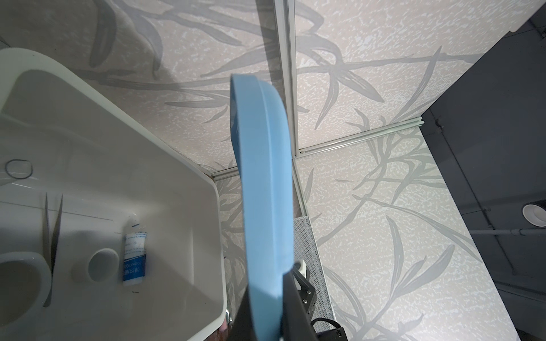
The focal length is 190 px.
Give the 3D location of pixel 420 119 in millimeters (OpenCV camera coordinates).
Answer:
(638, -202, 823)

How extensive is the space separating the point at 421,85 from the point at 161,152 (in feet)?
2.50

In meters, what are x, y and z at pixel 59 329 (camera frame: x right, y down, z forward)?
(-0.273, 0.191, 0.244)

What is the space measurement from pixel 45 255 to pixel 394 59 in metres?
0.75

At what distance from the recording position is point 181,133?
0.57 metres

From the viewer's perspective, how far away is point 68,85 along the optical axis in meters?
0.16

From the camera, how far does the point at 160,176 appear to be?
0.34 m

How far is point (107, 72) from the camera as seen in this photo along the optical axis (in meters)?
0.35

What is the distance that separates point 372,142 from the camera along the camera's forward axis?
2.823 ft

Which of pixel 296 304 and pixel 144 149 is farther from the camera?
pixel 144 149

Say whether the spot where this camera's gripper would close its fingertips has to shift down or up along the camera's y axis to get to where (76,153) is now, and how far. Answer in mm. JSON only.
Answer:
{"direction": "up", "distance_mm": 70}

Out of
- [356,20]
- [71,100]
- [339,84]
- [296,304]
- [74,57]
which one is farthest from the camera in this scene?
[339,84]

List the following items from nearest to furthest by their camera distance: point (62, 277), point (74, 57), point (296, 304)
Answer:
point (296, 304) → point (62, 277) → point (74, 57)

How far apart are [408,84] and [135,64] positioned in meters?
0.73

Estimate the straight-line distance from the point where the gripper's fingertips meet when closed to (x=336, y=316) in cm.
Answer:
80.7

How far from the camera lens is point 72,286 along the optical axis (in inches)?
10.55

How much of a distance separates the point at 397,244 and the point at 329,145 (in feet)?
1.50

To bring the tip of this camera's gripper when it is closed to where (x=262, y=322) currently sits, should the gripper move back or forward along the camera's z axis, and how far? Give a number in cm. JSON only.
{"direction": "back", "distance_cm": 3.3}

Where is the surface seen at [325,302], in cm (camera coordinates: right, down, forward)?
(19.3, 45.0, 69.2)

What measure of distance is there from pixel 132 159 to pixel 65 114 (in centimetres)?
10.0

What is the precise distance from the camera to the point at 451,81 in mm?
630

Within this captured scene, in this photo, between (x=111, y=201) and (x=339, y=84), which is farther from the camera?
(x=339, y=84)

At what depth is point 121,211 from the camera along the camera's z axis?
0.37 m

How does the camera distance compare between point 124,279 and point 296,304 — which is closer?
point 296,304

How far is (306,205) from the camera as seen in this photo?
832 mm

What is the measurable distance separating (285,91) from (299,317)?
1.431 ft

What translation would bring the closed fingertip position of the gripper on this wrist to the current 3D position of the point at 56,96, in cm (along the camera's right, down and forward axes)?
(-17.9, -10.8, 6.5)
